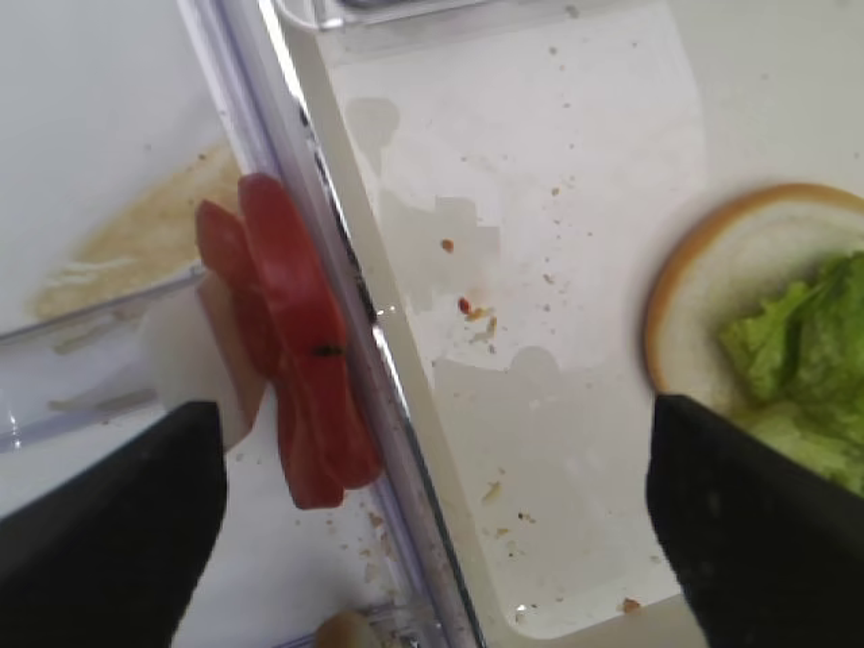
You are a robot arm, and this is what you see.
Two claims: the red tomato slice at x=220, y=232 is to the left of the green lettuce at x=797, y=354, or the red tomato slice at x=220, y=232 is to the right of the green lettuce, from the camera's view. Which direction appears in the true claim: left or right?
Left
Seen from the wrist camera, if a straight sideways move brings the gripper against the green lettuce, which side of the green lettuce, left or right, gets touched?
Left
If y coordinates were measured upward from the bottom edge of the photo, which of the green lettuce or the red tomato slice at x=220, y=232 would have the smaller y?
The green lettuce
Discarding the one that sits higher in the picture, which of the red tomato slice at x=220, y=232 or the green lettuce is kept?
The green lettuce
